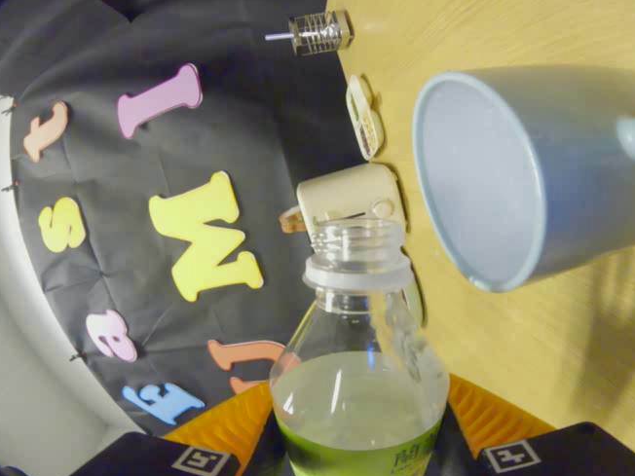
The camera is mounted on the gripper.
Is it the case that the spot at pixel (x=235, y=415) lies farther from the camera than the spot at pixel (x=349, y=139)? Reply YES or NO. NO
What depth does the camera see the spot at pixel (x=578, y=280) at? 150 millimetres
Which is closer to where the photo was taken from, the spot at pixel (x=379, y=341) or the spot at pixel (x=147, y=190)? The spot at pixel (x=379, y=341)
Range to the spot at pixel (x=238, y=77)? 705 millimetres
Where along the depth axis is the spot at pixel (x=237, y=131), counting from the camera? 750 millimetres
Q: distance between the spot at pixel (x=379, y=341) and the spot at pixel (x=349, y=139)? 720 millimetres
